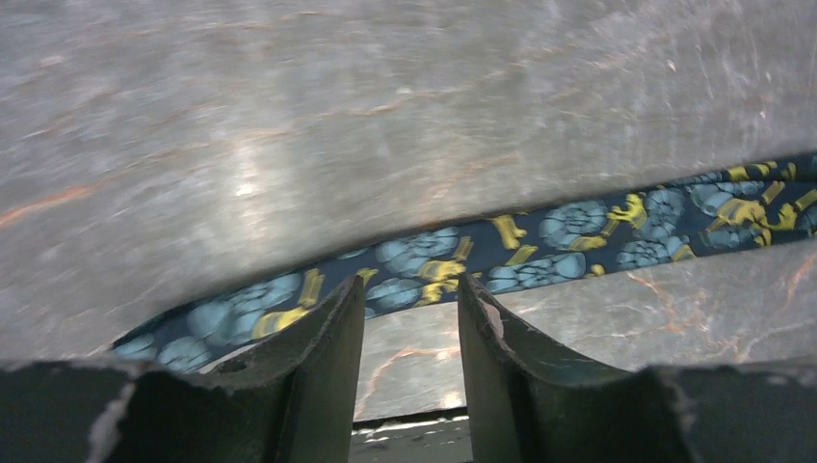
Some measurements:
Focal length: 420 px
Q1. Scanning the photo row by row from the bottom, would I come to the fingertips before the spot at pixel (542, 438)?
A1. no

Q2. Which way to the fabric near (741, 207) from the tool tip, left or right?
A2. right

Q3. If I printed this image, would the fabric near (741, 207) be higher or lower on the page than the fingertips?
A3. higher

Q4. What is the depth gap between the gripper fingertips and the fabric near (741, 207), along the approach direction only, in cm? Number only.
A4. 10.6

